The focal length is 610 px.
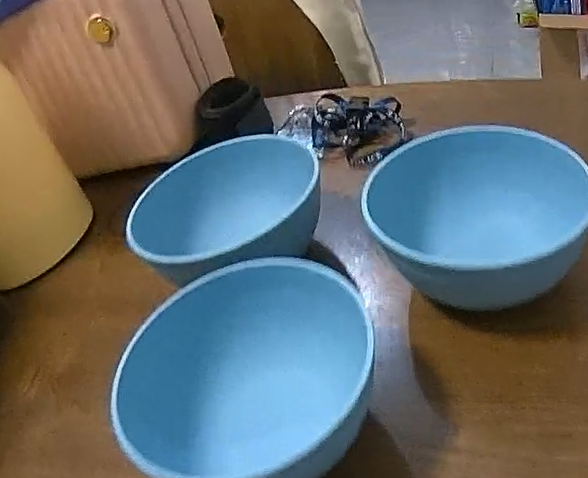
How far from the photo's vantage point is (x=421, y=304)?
0.40m

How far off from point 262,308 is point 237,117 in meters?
0.28

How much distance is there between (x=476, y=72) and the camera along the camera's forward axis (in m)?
2.27

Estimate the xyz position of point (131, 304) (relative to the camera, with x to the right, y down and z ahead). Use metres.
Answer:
(-0.137, 0.051, 0.498)

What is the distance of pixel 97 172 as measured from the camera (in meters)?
0.68

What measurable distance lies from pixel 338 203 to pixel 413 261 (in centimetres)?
18.6

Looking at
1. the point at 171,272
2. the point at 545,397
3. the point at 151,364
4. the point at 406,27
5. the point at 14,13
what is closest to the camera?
the point at 545,397

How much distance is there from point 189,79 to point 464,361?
41.7cm

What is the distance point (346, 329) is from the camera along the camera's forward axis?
332 mm

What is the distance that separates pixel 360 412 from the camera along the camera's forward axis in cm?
29.0

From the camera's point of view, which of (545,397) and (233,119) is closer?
(545,397)

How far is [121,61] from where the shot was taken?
0.57 meters

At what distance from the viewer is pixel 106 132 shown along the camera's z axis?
63.5cm

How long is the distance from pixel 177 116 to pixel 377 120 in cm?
20.1

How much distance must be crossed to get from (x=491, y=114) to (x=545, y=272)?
281mm

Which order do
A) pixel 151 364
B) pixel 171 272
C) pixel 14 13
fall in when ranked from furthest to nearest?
pixel 14 13, pixel 171 272, pixel 151 364

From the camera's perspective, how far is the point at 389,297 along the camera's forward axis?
414 mm

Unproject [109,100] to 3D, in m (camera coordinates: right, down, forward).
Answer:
(-0.190, -0.152, 0.604)

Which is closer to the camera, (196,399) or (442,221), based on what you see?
(196,399)

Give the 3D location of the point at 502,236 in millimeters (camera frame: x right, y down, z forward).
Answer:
(147, -6, 415)

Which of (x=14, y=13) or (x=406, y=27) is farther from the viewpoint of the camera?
(x=406, y=27)

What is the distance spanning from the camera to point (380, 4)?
316.9cm

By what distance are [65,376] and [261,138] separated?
0.807ft
